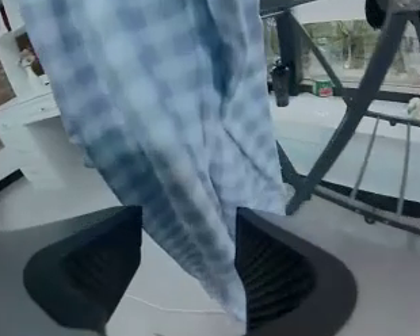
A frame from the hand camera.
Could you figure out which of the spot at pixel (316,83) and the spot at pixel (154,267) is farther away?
the spot at pixel (154,267)
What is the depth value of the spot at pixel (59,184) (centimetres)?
144.6 centimetres
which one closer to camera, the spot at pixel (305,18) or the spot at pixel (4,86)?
the spot at pixel (305,18)
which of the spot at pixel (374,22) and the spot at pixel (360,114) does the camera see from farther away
the spot at pixel (374,22)
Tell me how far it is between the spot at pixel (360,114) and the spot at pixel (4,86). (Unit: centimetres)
217.6 centimetres
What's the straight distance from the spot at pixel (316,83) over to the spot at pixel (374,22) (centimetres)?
39.0 centimetres
